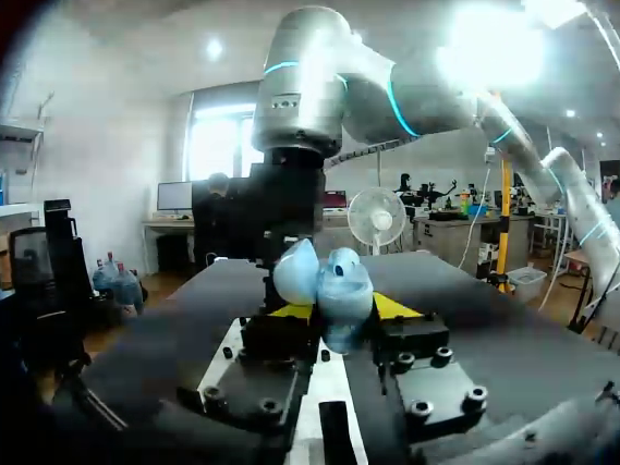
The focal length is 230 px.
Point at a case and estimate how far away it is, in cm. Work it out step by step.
Pixel: (331, 289)
Endpoints: (317, 300), (373, 300)
Size in pixels = 373 − 317 = 56 px
Physical size ≈ 2.4 cm
Depth = focal length × physical size / size in pixels = 230 × 2.4 / 56 = 9.9 cm
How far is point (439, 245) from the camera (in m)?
1.462
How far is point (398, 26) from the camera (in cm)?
172.3
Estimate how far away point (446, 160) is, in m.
2.906
